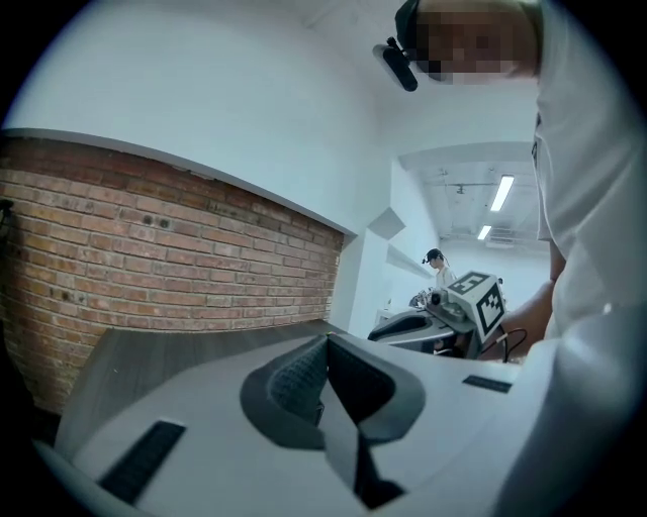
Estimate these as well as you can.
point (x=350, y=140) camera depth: 90.2 cm
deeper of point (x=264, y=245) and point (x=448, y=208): point (x=448, y=208)
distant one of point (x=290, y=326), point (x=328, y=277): point (x=328, y=277)
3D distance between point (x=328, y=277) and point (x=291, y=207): 55.1 cm
